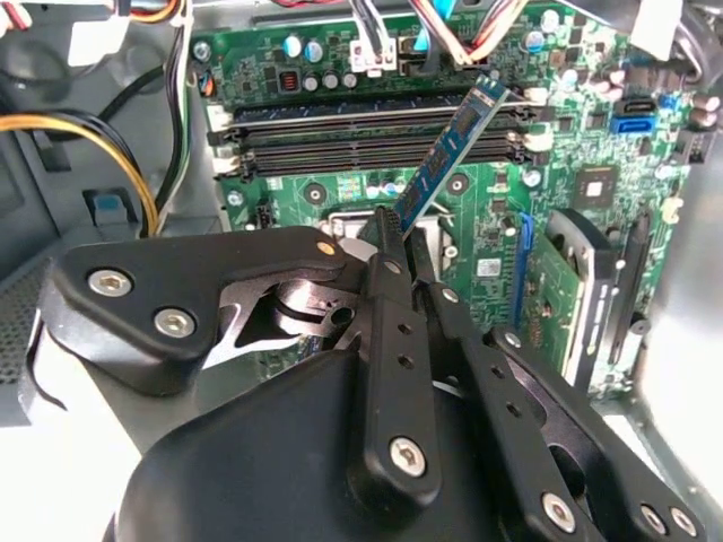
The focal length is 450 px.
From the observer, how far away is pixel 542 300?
8.77 inches

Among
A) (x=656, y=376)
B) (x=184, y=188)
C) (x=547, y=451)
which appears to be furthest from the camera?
(x=656, y=376)

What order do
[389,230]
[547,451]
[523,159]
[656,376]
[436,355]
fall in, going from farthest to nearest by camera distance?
1. [656,376]
2. [523,159]
3. [389,230]
4. [436,355]
5. [547,451]

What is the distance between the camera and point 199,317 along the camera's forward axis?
7.7cm

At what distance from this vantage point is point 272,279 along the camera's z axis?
0.335 feet

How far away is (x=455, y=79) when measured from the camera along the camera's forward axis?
0.209 m

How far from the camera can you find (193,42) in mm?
204

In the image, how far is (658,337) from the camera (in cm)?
27.2

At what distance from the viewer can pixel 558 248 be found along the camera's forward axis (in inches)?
8.27

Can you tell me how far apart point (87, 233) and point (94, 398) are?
0.727 feet

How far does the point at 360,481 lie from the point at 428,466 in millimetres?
10

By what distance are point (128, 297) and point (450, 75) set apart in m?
0.183

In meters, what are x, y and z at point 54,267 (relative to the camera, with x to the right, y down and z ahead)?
(-0.050, 0.000, 0.072)

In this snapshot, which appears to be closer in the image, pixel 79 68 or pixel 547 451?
pixel 547 451

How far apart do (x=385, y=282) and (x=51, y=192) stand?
0.234 m

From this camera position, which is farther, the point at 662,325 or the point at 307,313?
the point at 662,325

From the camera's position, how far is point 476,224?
246 mm

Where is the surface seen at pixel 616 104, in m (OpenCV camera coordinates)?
(0.122, -0.077, 0.210)

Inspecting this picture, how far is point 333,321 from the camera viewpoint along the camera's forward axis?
0.119 meters

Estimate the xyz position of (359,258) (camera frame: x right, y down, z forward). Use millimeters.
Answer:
(0, -3, 135)

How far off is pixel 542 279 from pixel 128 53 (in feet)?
0.763

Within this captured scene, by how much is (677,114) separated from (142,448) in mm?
257

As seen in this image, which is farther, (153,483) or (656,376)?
(656,376)
